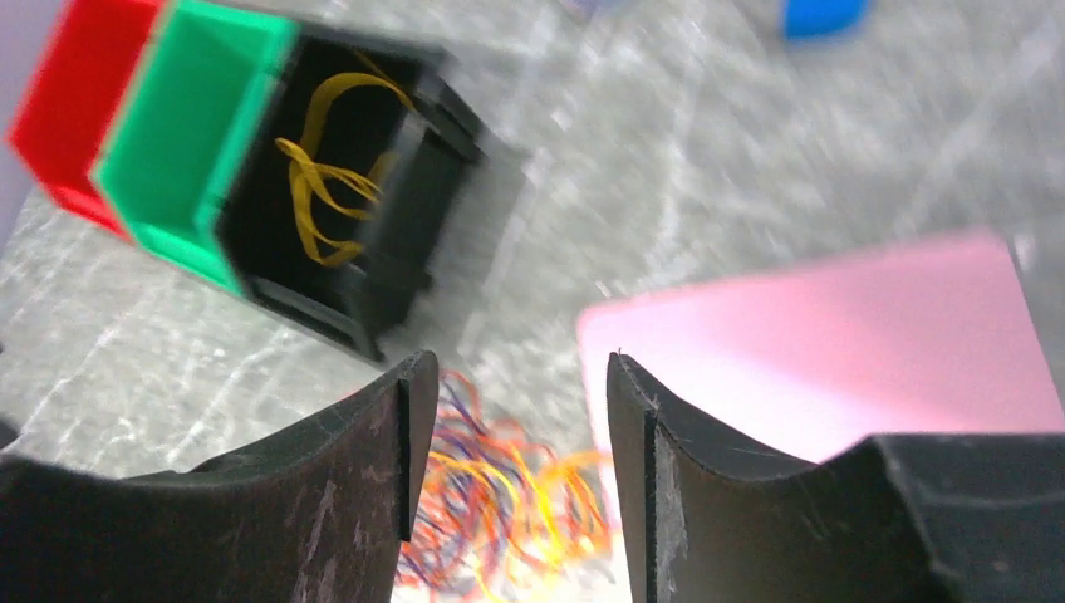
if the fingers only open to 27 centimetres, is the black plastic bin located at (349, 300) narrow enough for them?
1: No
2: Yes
2
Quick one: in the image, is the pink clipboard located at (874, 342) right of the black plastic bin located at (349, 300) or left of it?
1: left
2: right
2
